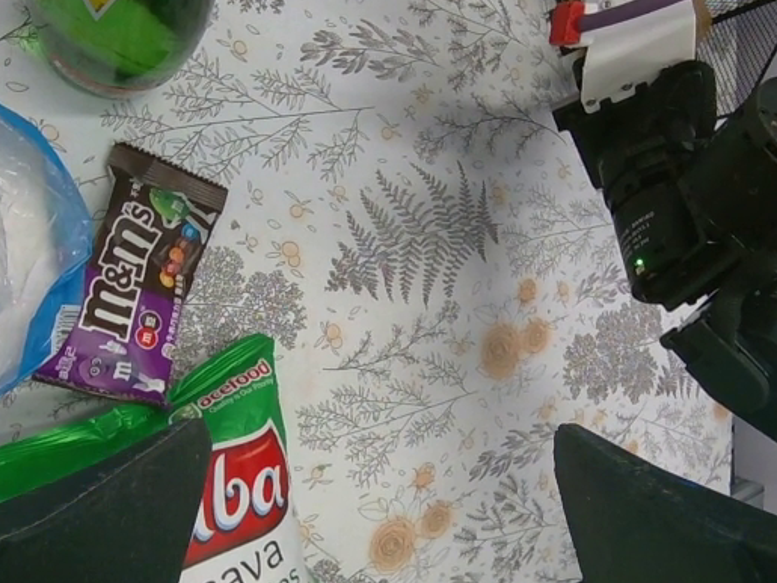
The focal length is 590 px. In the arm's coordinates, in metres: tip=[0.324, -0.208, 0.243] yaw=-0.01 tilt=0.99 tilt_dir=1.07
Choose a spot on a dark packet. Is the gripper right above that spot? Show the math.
Dark packet: pixel (163, 213)
Spot straight below the gripper: (168, 382)
Gap right in the image: about 0.002 m
Gap up in the image: about 0.088 m
Image right, in the arm's axes = (cos(yaw), sin(yaw)) = (cos(-0.01), sin(-0.01)) = (1.000, -0.010)
Image up, in the arm's axes = (-sin(yaw), cos(yaw)) = (0.010, 1.000)
Move = gap right * image right + gap up * image up = 0.002 * (1.000, -0.010) + 0.088 * (0.010, 1.000) = (0.003, 0.088) m
New position = tip + move = (0.324, -0.208) + (0.003, 0.088) = (0.327, -0.120) m
Distance to move = sqrt(0.003^2 + 0.088^2) = 0.088 m
Lined up (within 0.02 m)? 0.088 >= 0.02, so no
